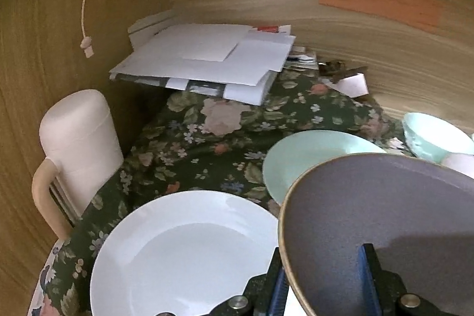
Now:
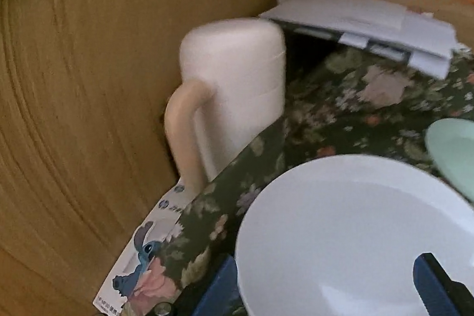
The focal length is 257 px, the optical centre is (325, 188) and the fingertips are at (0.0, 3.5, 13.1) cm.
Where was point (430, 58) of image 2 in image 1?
[242, 88]
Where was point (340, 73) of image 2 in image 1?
[180, 111]
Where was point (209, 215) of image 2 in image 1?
[69, 260]
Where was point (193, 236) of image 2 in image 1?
[63, 277]
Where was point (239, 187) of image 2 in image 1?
[89, 236]
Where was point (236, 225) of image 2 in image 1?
[92, 265]
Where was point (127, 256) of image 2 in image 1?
[37, 294]
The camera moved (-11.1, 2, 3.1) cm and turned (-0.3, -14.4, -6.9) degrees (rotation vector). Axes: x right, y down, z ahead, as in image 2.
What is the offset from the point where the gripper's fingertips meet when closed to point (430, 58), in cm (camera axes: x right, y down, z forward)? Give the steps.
In image 1: (242, 88)
Lens distortion: too large to triangulate
Estimated depth ≈ 21.1 cm
Right of the camera ≈ 10.2 cm
Down from the camera ≈ -12.5 cm
Offset = (right, down, depth) - fingertips = (10.2, -12.5, 21.1) - (0.0, 3.5, 13.1) = (10.2, -16.0, 8.0) cm
Is that point where the fingertips would close? no
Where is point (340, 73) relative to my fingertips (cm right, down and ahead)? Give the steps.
In image 1: (180, 111)
Lens distortion: too large to triangulate
Estimated depth ≈ 27.7 cm
Right of the camera ≈ 1.7 cm
Down from the camera ≈ -13.3 cm
Offset = (right, down, depth) - fingertips = (1.7, -13.3, 27.7) - (0.0, 3.5, 13.1) = (1.7, -16.8, 14.6) cm
Is that point where the fingertips would close? no
